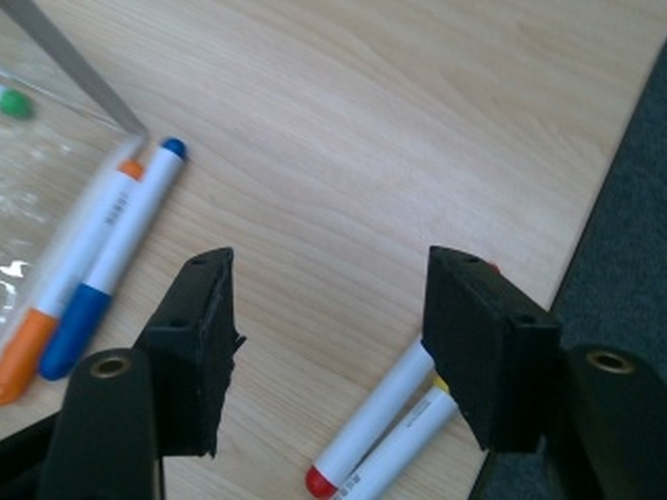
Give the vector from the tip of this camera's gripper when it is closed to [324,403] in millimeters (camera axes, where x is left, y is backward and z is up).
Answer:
(3, -108, -68)

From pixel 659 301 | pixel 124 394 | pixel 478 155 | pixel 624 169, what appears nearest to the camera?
pixel 124 394

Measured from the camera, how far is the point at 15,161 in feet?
0.78

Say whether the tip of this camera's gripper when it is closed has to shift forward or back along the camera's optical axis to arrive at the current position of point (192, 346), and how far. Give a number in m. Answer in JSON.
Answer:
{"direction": "back", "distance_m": 0.044}

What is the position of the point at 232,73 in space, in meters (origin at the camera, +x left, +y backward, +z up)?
(0.060, -0.265, 0.105)

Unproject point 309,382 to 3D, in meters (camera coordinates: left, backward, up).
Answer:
(0.012, -0.222, -0.065)

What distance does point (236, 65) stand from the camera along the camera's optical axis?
10.48 inches

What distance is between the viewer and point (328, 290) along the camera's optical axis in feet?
0.77

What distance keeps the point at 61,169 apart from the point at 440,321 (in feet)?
0.77

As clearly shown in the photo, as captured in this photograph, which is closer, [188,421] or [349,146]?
[188,421]

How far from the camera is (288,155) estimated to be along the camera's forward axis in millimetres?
253

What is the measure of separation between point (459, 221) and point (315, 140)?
0.298 ft

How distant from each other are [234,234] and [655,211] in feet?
3.46

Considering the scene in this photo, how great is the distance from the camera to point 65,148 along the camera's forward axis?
0.798 feet

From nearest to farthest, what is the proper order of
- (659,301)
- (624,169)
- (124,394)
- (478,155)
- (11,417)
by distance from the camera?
(124,394)
(11,417)
(478,155)
(659,301)
(624,169)

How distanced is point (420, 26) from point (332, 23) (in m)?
0.05

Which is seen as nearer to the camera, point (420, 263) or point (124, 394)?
point (124, 394)

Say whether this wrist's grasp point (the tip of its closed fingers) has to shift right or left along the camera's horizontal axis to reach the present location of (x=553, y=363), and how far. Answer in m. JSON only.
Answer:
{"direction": "right", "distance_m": 0.036}

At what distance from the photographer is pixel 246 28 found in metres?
0.27

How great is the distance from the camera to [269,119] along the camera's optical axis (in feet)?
0.85

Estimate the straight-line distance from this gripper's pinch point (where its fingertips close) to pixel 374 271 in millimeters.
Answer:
129

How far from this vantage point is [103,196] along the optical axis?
0.22 meters

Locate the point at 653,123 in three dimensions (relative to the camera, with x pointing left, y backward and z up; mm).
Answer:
(-702, -1063, 279)

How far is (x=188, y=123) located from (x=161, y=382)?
0.21 m

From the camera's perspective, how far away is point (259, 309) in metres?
0.23

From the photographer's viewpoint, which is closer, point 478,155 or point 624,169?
point 478,155

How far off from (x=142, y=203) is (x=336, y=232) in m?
0.10
